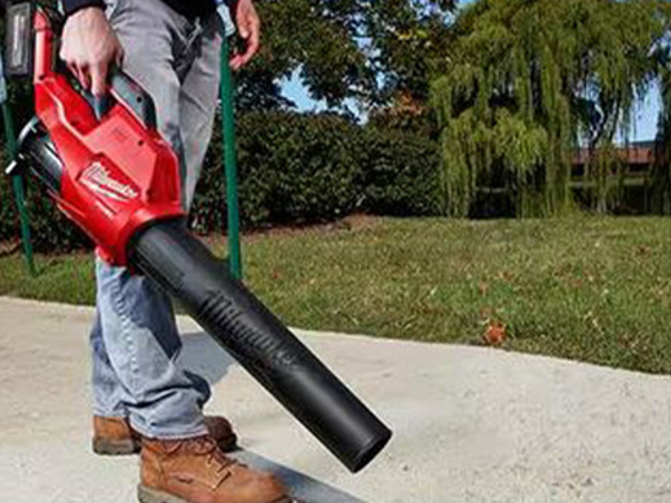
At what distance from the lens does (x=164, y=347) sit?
2.24 metres

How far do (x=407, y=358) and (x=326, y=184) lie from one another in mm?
10106

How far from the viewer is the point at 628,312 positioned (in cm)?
446

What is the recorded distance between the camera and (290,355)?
160 centimetres

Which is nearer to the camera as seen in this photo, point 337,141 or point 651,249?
point 651,249

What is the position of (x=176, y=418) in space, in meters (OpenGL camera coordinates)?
(-0.36, -0.38, -2.19)

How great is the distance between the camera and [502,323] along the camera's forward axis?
14.4 ft

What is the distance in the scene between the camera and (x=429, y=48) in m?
19.2

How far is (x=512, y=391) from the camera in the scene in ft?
9.85

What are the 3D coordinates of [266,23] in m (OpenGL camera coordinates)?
(-1.27, 4.19, -17.53)

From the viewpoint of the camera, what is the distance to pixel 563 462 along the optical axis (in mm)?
2289

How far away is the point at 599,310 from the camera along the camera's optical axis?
4576 millimetres

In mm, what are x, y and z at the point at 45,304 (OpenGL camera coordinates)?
(-1941, -356, -6516)

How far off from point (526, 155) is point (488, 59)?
2.20 metres

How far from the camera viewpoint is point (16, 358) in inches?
166

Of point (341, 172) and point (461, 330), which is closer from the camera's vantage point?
point (461, 330)

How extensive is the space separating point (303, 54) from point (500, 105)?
4.01 m

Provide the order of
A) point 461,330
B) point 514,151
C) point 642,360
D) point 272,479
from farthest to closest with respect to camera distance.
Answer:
point 514,151
point 461,330
point 642,360
point 272,479

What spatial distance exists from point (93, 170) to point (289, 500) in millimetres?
823

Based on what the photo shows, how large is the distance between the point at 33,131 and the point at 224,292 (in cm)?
60

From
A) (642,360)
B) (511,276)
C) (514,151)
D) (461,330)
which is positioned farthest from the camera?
(514,151)

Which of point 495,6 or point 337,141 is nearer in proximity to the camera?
point 337,141

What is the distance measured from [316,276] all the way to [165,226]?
5.40m
